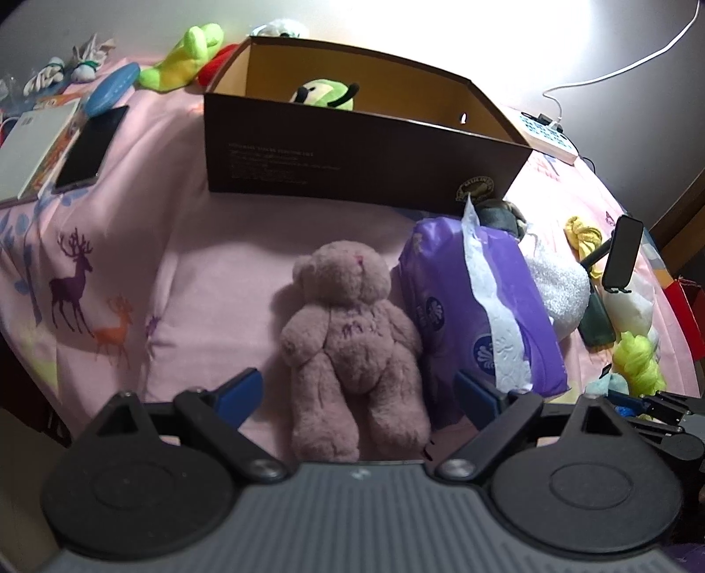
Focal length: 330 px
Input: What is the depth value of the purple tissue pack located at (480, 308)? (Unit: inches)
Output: about 7.5in
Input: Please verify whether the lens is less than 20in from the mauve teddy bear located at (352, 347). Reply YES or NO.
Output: YES
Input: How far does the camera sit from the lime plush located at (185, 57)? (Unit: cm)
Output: about 37.2cm
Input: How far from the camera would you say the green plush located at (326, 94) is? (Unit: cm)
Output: about 31.6cm
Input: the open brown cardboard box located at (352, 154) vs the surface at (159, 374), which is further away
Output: the open brown cardboard box located at (352, 154)
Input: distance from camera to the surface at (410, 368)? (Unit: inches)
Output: about 8.4in
